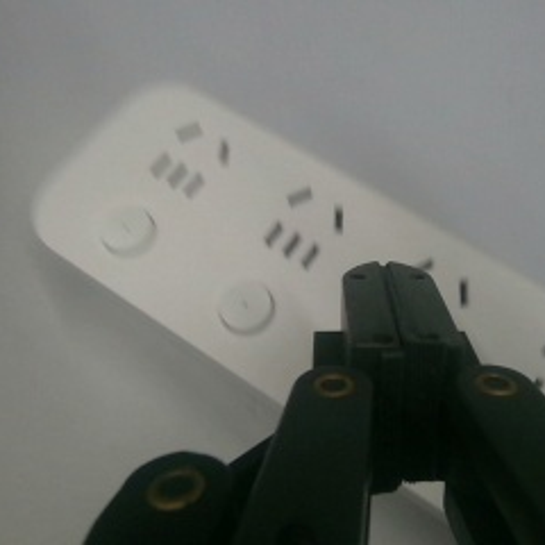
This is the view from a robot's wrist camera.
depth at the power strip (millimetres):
146
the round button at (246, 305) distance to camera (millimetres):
136
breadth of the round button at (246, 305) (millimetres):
15
